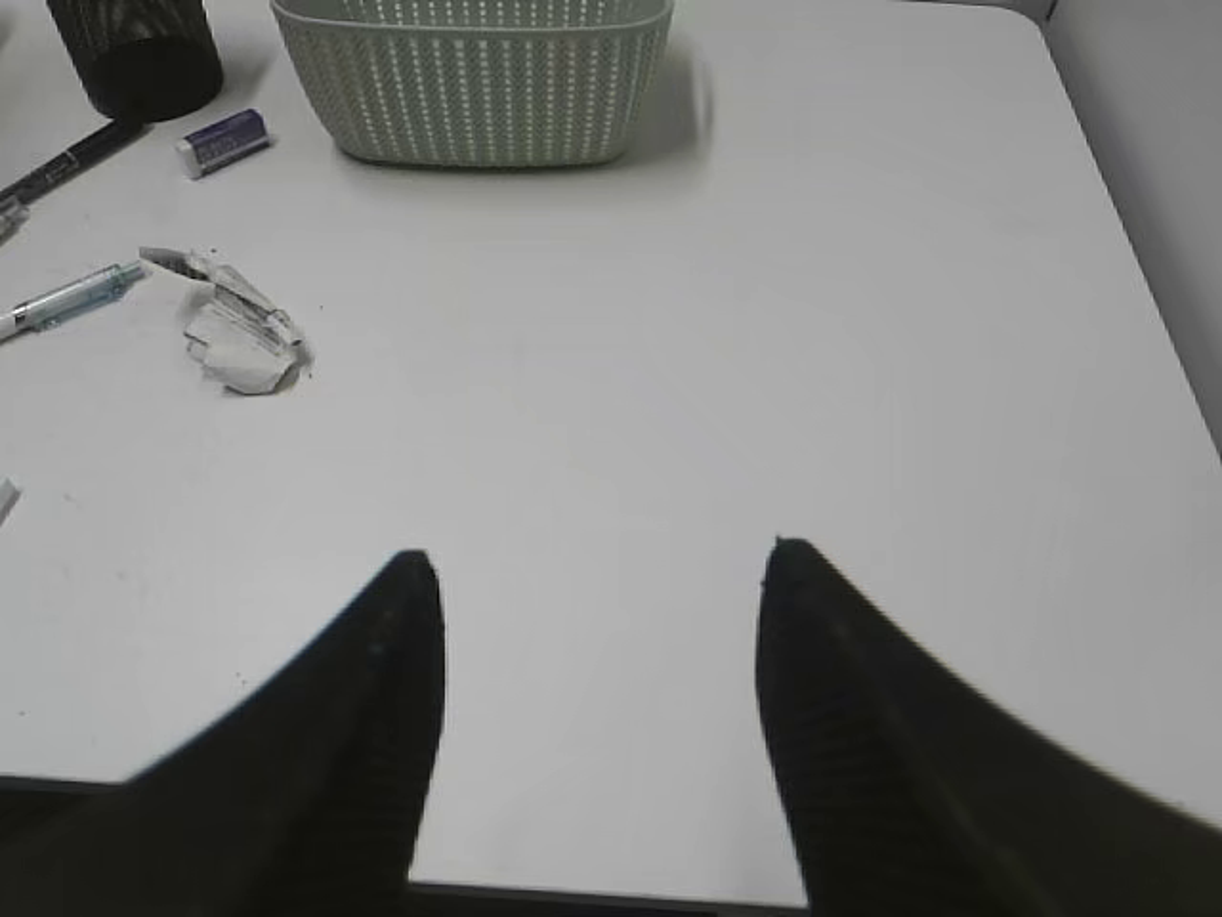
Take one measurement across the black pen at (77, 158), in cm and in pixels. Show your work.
Physical size ≈ 7.8 cm
Edge pixels: (13, 199), (133, 124)
Apparent size = √((133 - 13)² + (199 - 124)²) = 142 px
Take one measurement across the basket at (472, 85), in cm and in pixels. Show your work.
Physical size ≈ 18.1 cm
Edge pixels: (304, 84), (650, 84)
Apparent size = 650 - 304 = 346 px
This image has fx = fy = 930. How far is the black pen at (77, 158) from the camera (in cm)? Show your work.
Depth = focal length · physical size / apparent size = 930 · 7.8 / 142 = 51.1 cm
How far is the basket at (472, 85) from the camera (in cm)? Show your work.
Depth = focal length · physical size / apparent size = 930 · 18.1 / 346 = 48.7 cm
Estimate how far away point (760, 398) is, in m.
0.438
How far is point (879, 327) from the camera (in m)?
0.468
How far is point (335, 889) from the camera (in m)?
0.075
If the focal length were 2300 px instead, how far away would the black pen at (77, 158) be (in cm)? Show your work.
Depth = focal length · physical size / apparent size = 2300 · 7.8 / 142 = 126.3 cm
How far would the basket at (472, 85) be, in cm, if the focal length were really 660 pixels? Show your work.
Depth = focal length · physical size / apparent size = 660 · 18.1 / 346 = 34.5 cm
